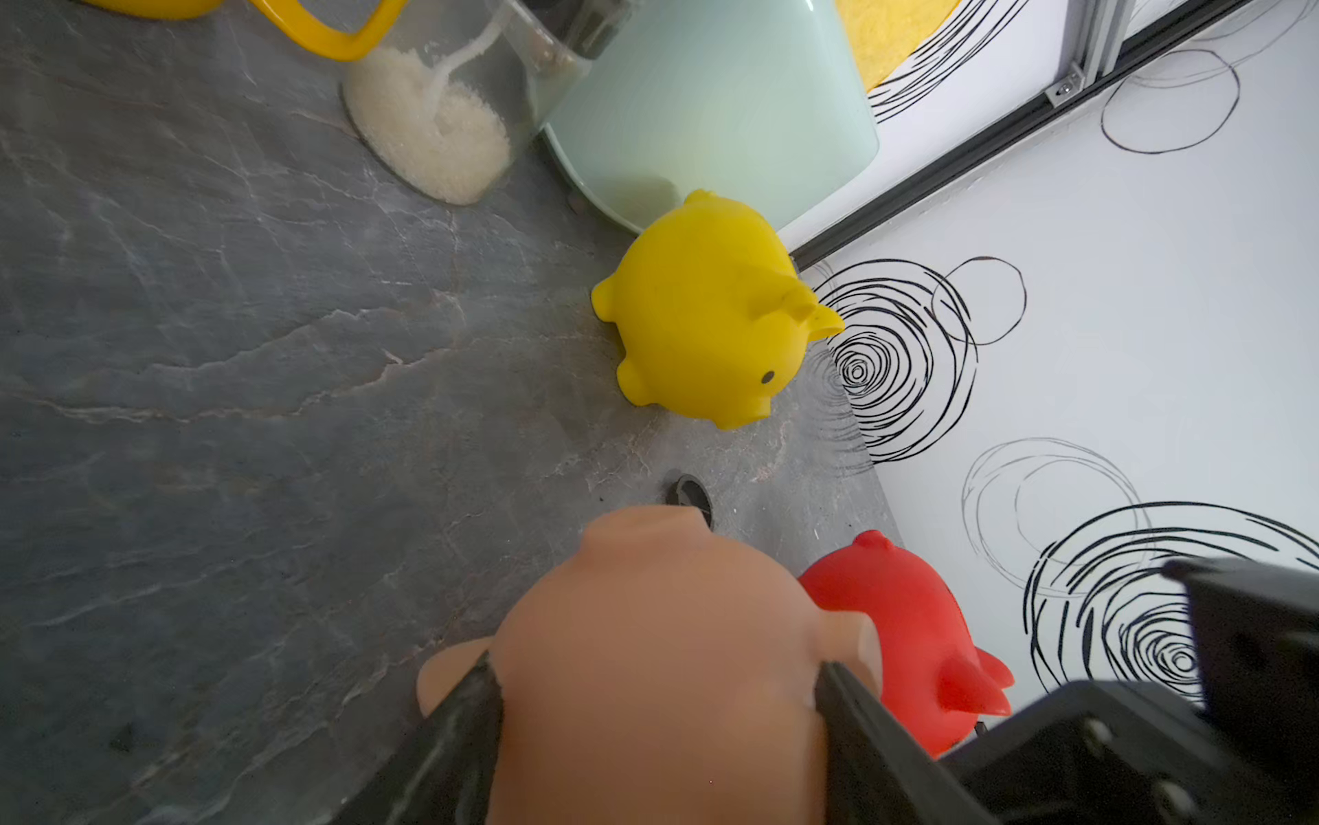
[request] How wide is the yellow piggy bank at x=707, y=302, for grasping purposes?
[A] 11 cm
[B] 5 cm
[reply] [A]
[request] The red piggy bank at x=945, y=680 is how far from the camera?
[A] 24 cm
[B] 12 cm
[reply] [A]
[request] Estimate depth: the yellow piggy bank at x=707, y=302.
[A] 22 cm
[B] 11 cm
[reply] [A]
